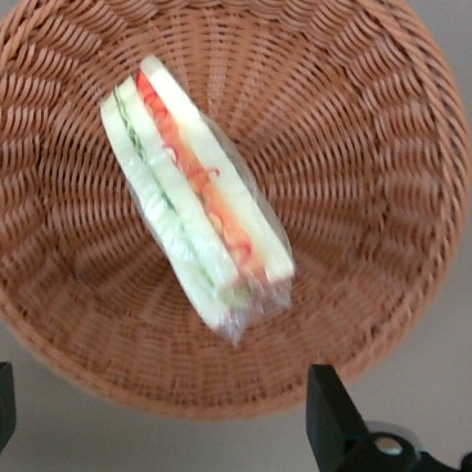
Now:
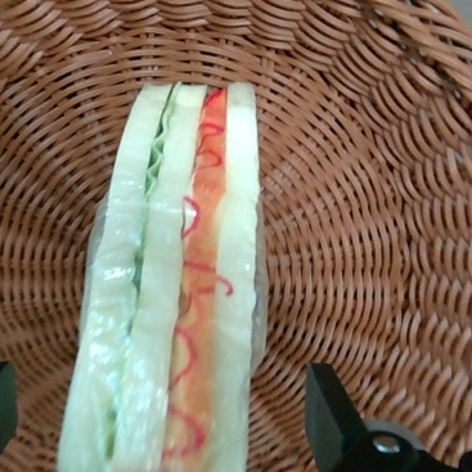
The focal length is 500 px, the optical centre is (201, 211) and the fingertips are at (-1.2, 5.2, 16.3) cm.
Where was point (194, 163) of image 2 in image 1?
[155, 124]
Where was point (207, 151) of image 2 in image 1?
[156, 111]
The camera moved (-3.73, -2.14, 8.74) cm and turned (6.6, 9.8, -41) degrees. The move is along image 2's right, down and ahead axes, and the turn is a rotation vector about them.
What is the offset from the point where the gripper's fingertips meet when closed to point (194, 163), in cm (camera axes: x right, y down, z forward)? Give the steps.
Same point in image 1: (155, 124)
Lens distortion: small
With the camera's turn undone = (155, 124) rotated by (-6.6, -9.8, 41) degrees = (125, 138)
Shift in x = 125 - 194 = -69 px
Pixels from centre = 125 - 201 = -76 px
Depth = (focal length * move right - pixels from centre * move ahead) / shift = (500 * (-3.73) - (-76) * 8.74) / (-69) = (-1865 - (-664.24)) / (-69) = -1200.76 / (-69) = 17.4 cm
Right of the camera = (x - centre x) * depth / focal length = (194 - 201) * 17.4 / 500 = -0.2 cm
Down from the camera = (y - centre y) * depth / focal length = (163 - 211) * 17.4 / 500 = -1.7 cm
From the fingertips = (right, down, depth) - fingertips = (-0.2, -1.7, 17.4) - (-1.2, 5.2, 16.3) = (1.0, -6.9, 1.1) cm
Between the fingers? no
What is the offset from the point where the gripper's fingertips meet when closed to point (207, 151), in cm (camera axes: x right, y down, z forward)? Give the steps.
Same point in image 1: (156, 111)
Lens distortion: small
With the camera's turn undone = (156, 111) rotated by (-6.6, -9.8, 41) degrees = (134, 130)
Shift in x = 134 - 207 = -73 px
Pixels from centre = 134 - 201 = -67 px
Depth = (focal length * move right - pixels from centre * move ahead) / shift = (500 * (-3.73) - (-67) * 8.74) / (-73) = (-1865 - (-585.58)) / (-73) = -1279.42 / (-73) = 17.5 cm
Right of the camera = (x - centre x) * depth / focal length = (207 - 201) * 17.5 / 500 = 0.2 cm
Down from the camera = (y - centre y) * depth / focal length = (151 - 211) * 17.5 / 500 = -2.1 cm
From the fingertips = (right, down, depth) - fingertips = (0.2, -2.1, 17.5) - (-1.2, 5.2, 16.3) = (1.4, -7.3, 1.2) cm
Between the fingers? no
